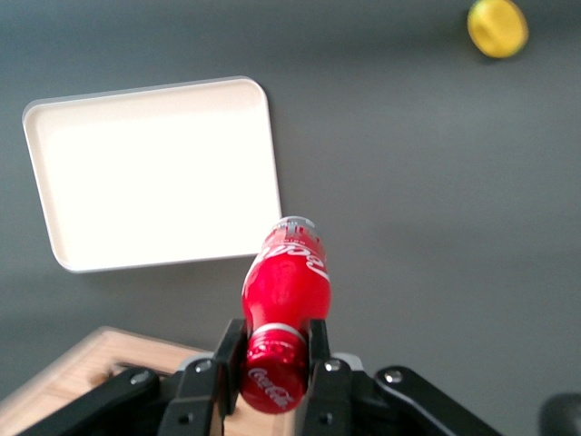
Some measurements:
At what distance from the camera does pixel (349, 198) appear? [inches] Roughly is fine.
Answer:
21 in
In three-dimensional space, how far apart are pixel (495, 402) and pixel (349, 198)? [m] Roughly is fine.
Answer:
0.44 m
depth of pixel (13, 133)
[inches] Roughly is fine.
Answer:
21 in
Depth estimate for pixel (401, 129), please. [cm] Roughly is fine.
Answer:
52 cm
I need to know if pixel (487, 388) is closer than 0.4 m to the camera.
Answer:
nope
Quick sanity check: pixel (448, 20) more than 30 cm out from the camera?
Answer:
yep
